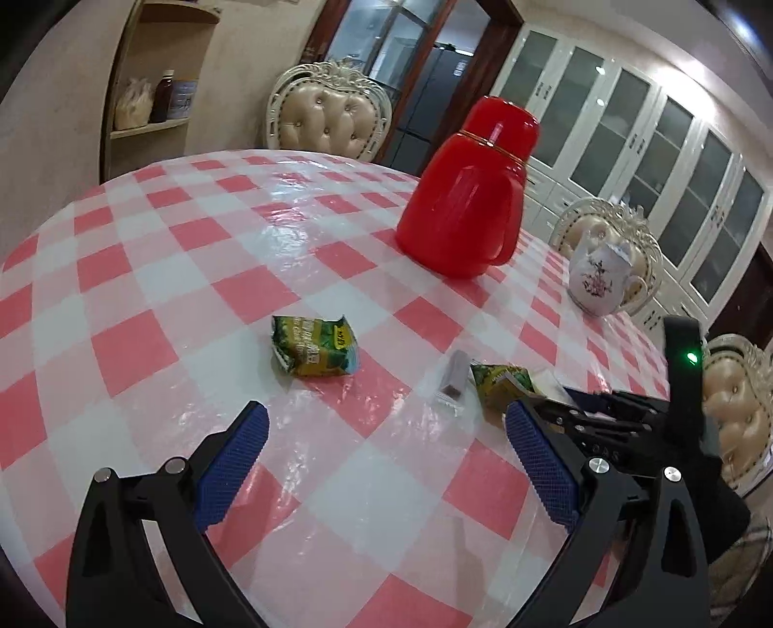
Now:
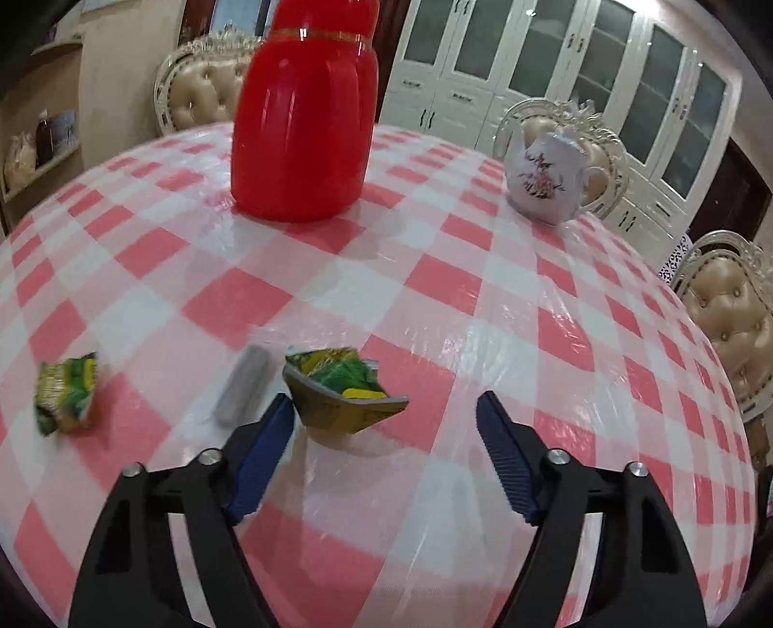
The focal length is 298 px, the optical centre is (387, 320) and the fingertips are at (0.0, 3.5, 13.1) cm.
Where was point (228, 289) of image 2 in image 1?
[422, 310]
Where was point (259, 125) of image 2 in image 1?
[443, 200]
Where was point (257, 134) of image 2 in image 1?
[438, 205]
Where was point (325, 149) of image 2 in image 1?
[484, 235]
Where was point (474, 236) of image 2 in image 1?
[550, 316]
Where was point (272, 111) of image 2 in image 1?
[458, 195]
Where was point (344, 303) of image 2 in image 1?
[493, 341]
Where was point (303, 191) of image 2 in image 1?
[461, 257]
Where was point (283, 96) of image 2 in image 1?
[466, 185]
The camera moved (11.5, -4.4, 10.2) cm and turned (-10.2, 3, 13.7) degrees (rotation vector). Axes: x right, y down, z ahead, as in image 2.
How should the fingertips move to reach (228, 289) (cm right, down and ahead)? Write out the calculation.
Match in image 1: (422, 310)
Lens distortion: too large to triangulate
Depth by eye ≈ 17.7 cm
Right of the camera ≈ -10.6 cm
Down from the camera ≈ -2.1 cm
From the fingertips = (right, down, depth) - fingertips = (-10.6, -2.1, 17.7) - (0.0, 3.5, 13.1) = (-10.6, -5.6, 4.6) cm
If I closed now, would that point be between the fingertips? no
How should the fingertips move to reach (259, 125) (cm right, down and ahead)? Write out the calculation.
Match in image 1: (443, 200)
Lens distortion: too large to triangulate
Depth by eye ≈ 18.5 cm
Right of the camera ≈ -10.3 cm
Down from the camera ≈ -15.6 cm
From the fingertips = (right, down, depth) - fingertips = (-10.3, -15.6, 18.5) - (0.0, 3.5, 13.1) = (-10.3, -19.1, 5.4) cm
If I closed now, would that point be between the fingertips? no
